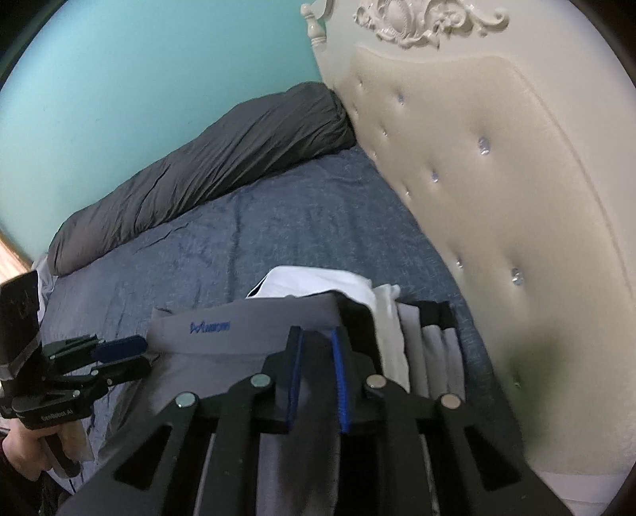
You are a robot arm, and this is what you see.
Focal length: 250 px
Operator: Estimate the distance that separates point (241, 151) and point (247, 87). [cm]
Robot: 39.9 centimetres
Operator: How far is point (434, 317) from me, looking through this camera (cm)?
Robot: 26.7 centimetres
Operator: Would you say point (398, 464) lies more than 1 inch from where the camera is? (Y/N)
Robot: Y
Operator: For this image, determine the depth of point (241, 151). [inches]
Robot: 25.7 inches
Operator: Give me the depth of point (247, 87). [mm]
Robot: 754 millimetres
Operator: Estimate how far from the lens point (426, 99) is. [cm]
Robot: 24.1 centimetres
